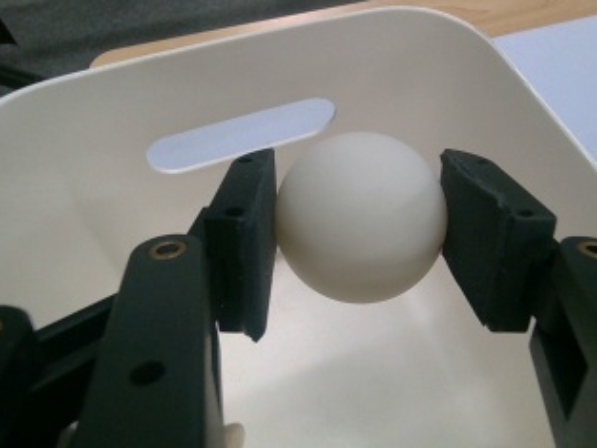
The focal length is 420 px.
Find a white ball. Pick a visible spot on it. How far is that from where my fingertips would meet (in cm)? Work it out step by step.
Where the fingertips would meet: pixel (349, 201), depth ≈ 10.8 cm
White ball: pixel (361, 208), depth ≈ 9.9 cm
Forward = object depth − fingertip depth = 9.9 − 10.8 = -0.9 cm
Right of the fingertips ≈ 0.2 cm
Down from the fingertips ≈ 0.2 cm
Straight-line distance = √(forward² + right² + down²) = √((-0.9)² + 0.2² + 0.2²) = 0.9 cm
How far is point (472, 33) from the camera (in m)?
0.15
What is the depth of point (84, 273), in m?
0.18
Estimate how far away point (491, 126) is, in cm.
15.5
